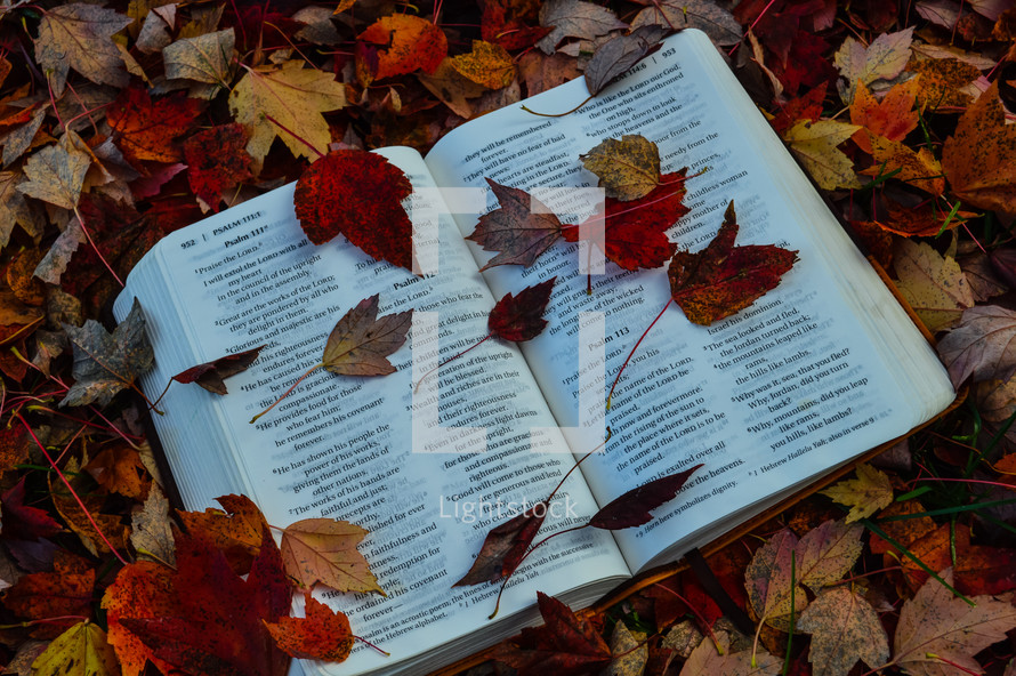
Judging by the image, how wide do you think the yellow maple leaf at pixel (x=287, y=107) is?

Around 52 millimetres.

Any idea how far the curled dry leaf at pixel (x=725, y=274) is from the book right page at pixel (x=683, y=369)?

Around 42 millimetres.

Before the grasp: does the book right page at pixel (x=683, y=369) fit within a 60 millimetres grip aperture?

No.

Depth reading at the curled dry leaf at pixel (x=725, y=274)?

Around 393 millimetres.

